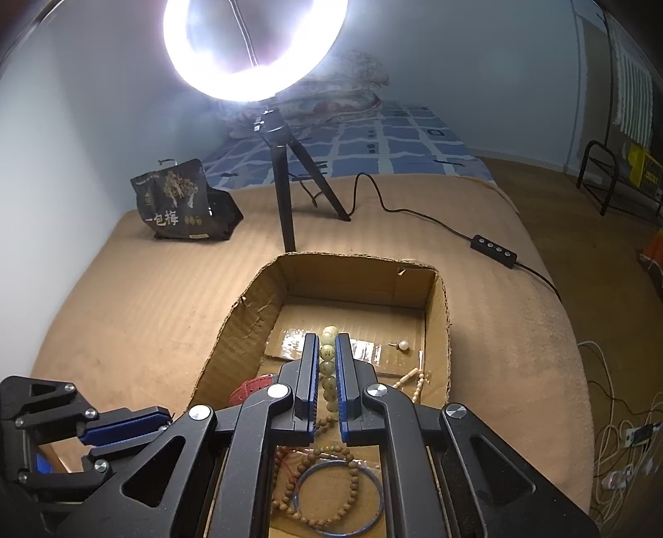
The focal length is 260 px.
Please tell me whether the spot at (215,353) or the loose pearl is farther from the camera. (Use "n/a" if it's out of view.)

The loose pearl.

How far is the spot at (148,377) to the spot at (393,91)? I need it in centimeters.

Around 157.9 cm, point to point.

